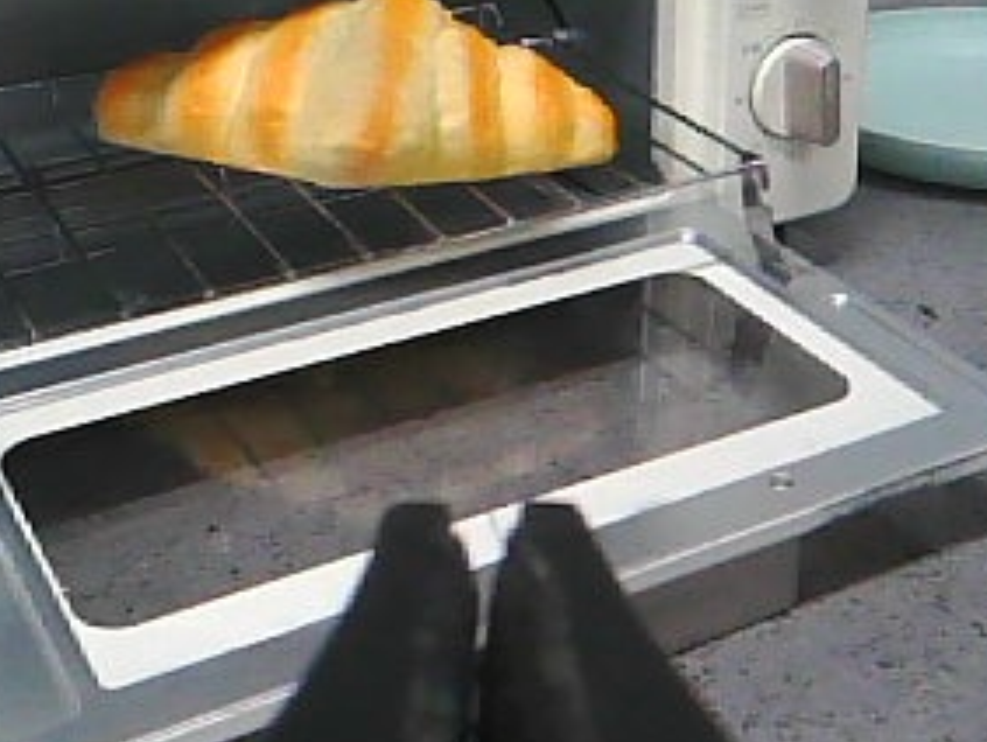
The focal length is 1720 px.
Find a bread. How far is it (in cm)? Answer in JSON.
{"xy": [358, 92], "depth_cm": 48.3}
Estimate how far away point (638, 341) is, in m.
0.574
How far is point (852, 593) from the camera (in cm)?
44.8
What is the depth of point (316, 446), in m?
0.515
